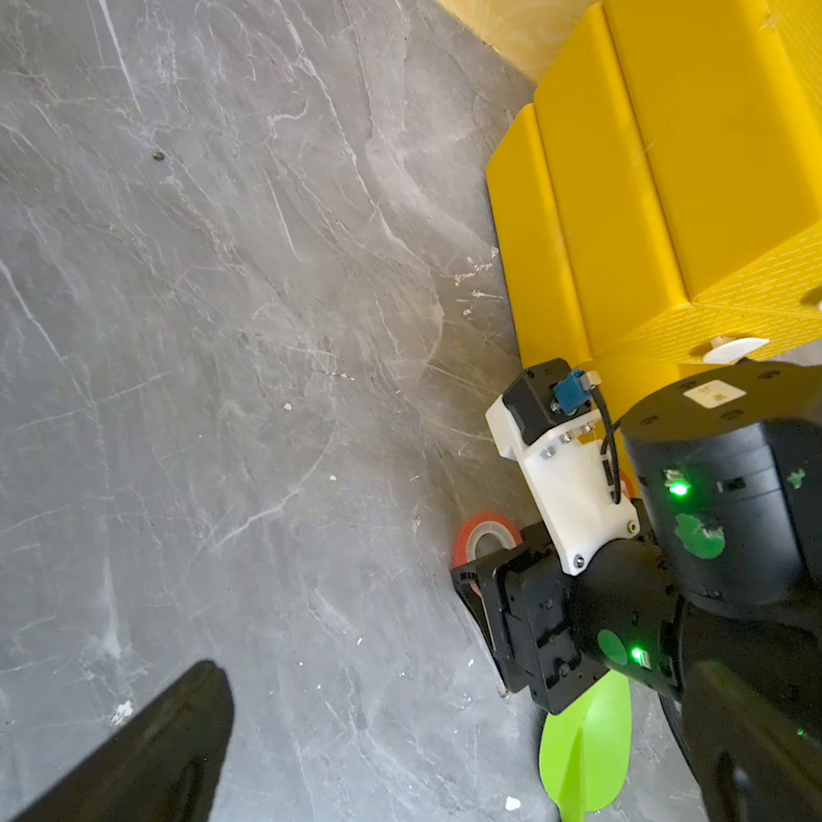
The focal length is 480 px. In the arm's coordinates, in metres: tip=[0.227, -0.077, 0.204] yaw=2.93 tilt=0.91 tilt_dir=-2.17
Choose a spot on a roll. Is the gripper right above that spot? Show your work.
Roll: at (484, 531)
Where the gripper would land: (290, 634)
Gap right in the image ≈ 0.123 m
Gap up in the image ≈ 0.060 m
Image right, in the arm's axes = (cos(yaw), sin(yaw)) = (cos(2.93), sin(2.93)) = (-0.978, 0.210)
Image up, in the arm's axes = (-sin(yaw), cos(yaw)) = (-0.210, -0.978)
Move = gap right × image right + gap up × image up = 0.123 × (-0.978, 0.210) + 0.060 × (-0.210, -0.978) = (-0.133, -0.033) m
New position = tip + move = (0.227, -0.077) + (-0.133, -0.033) = (0.094, -0.110) m
Distance to move = √((-0.133)² + (-0.033)²) = 0.137 m
Lined up (within 0.02 m)? 0.137 ≥ 0.02, so no
